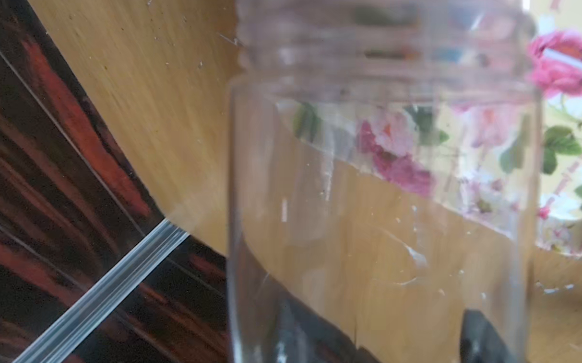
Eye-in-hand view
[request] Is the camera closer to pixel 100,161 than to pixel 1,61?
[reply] Nope.
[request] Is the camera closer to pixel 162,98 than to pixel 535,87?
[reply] Nope.
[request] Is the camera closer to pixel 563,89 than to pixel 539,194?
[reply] Yep.
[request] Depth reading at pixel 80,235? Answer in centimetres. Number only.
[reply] 58.6
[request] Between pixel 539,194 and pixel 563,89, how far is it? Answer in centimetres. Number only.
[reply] 5.8
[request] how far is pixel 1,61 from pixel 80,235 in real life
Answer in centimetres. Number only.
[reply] 26.3
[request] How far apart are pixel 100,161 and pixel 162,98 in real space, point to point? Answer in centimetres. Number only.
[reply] 27.9
